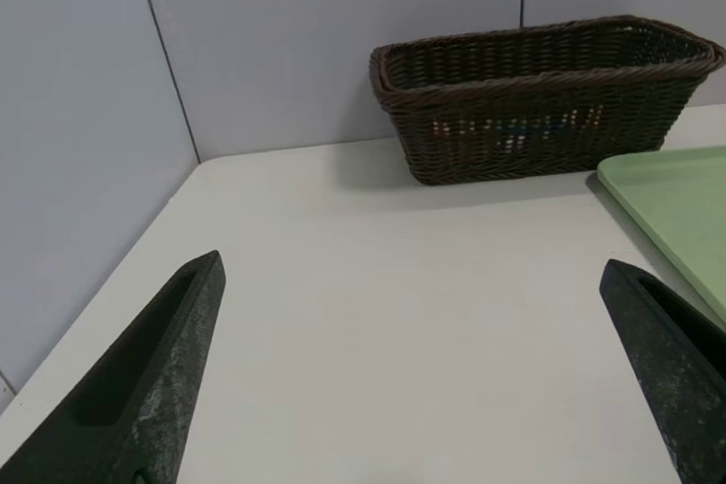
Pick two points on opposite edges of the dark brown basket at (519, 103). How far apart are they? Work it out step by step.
Real span ~ 25.5 cm
Opposite edges: (391, 118), (702, 81)
Apparent span = sqrt((702 - 391)**2 + (118 - 81)**2) = 313 px
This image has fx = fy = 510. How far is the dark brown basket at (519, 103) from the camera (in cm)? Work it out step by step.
Depth = focal length * real span / apparent span = 510 * 25.5 / 313 = 41.5 cm
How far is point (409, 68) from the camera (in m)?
0.57
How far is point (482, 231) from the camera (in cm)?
41.2
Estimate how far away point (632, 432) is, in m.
0.24
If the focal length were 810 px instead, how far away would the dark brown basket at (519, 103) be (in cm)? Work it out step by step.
Depth = focal length * real span / apparent span = 810 * 25.5 / 313 = 66.0 cm
